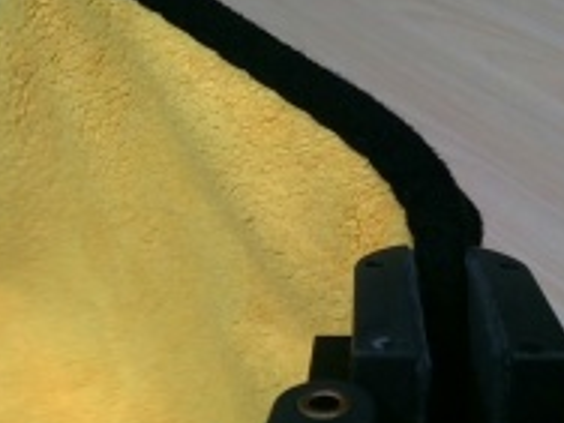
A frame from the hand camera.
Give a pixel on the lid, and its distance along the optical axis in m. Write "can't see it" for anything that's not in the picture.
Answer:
can't see it
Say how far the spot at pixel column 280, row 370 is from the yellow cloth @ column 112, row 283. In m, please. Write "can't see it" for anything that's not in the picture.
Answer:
0.066 meters
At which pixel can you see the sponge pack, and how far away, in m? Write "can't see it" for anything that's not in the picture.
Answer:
can't see it
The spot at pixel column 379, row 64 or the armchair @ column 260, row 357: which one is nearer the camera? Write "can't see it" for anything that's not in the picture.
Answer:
can't see it
